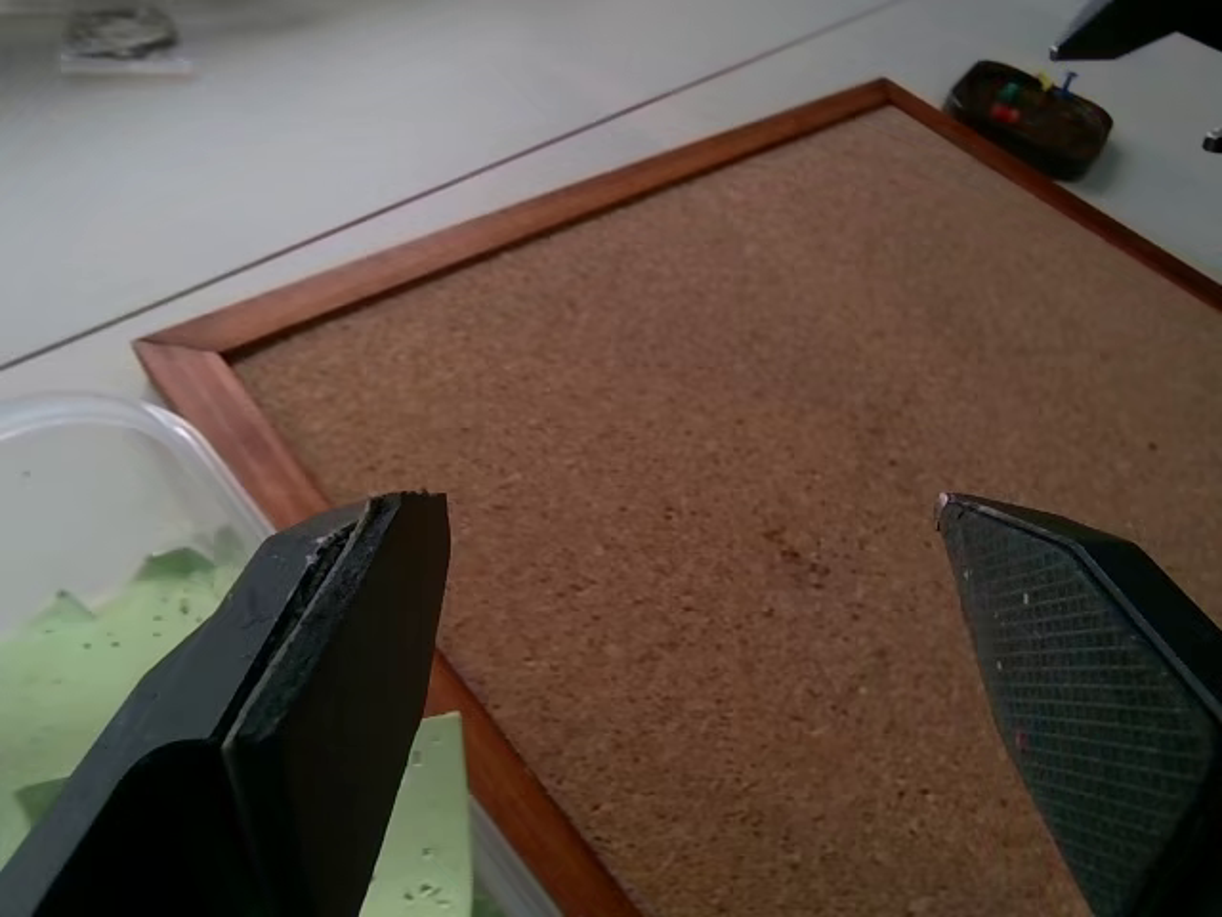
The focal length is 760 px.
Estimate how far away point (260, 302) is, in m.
0.24
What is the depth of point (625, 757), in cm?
17.7
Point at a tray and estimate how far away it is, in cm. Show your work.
Pixel: (1032, 115)
Opposite edges: (956, 81), (1100, 153)
Size in the image = √((1100 - 956)² + (153 - 81)²) = 161 px
Physical size ≈ 8.6 cm
Depth = focal length × physical size / size in the image = 760 × 8.6 / 161 = 40.6 cm
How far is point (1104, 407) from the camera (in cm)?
28.7
